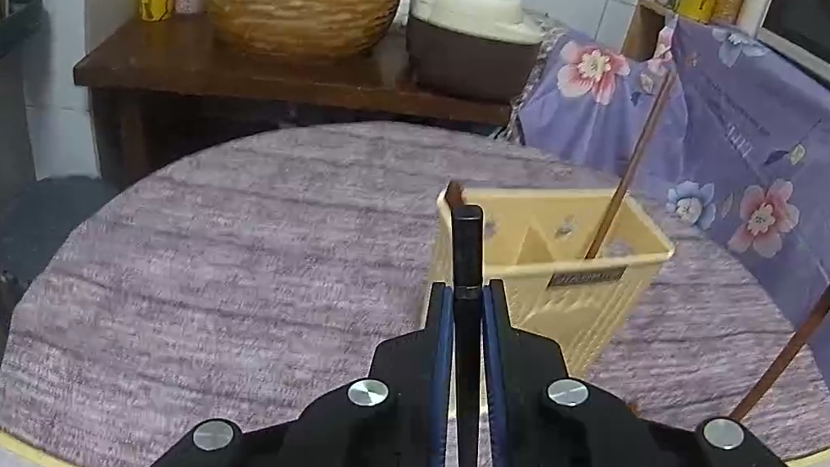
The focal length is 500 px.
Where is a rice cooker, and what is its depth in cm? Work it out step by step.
Location: (473, 45)
Endpoints: (407, 20), (539, 49)
Size in the image = √((539 − 407)² + (49 − 20)²) = 135 px
True size ≈ 22.6 cm
Distance = focal length × true size / size in the image = 500 × 22.6 / 135 = 83.7 cm
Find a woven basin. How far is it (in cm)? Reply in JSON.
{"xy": [268, 4], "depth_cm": 72.5}
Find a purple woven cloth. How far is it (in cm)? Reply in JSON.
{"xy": [236, 285], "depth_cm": 38.2}
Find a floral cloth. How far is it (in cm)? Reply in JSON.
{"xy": [755, 156], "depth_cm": 88.3}
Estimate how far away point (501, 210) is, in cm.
31.9
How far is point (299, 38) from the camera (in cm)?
77.4
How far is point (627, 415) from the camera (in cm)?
7.1
